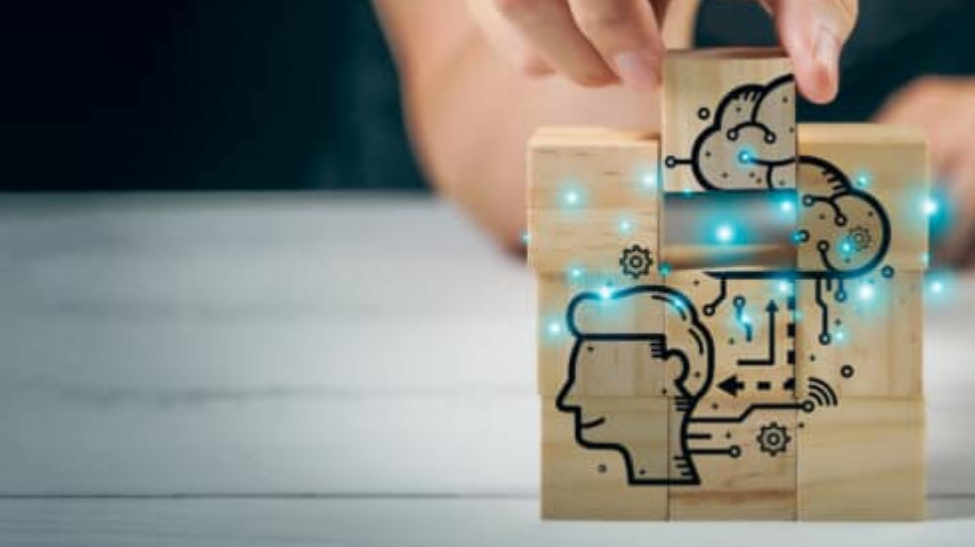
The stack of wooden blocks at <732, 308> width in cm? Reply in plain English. Measured across, the stack of wooden blocks at <732, 308> comes to 8.7 cm.
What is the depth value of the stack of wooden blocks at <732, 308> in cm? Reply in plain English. In this image, the depth of the stack of wooden blocks at <732, 308> is roughly 55.2 cm.
